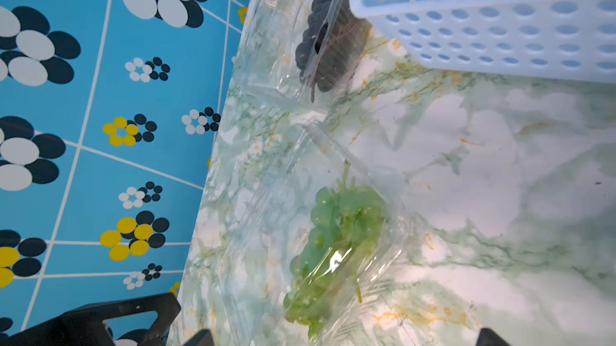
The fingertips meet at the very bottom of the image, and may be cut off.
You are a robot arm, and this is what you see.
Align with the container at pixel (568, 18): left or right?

Should be right.

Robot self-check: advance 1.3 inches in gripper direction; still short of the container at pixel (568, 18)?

Yep.

